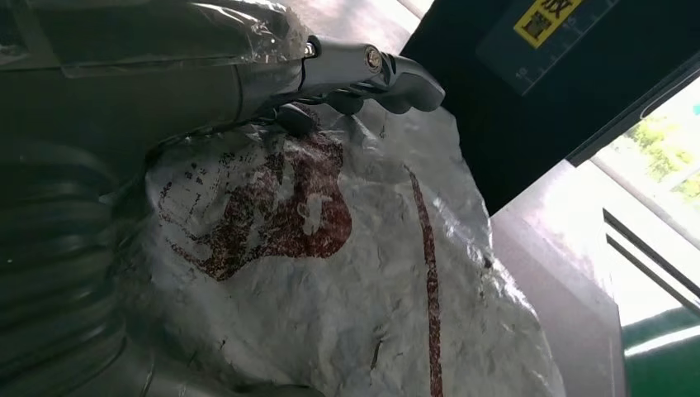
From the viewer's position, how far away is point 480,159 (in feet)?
1.008

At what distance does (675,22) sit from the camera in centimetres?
21.3

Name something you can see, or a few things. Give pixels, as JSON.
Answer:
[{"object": "printed wrapper", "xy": [347, 289]}]
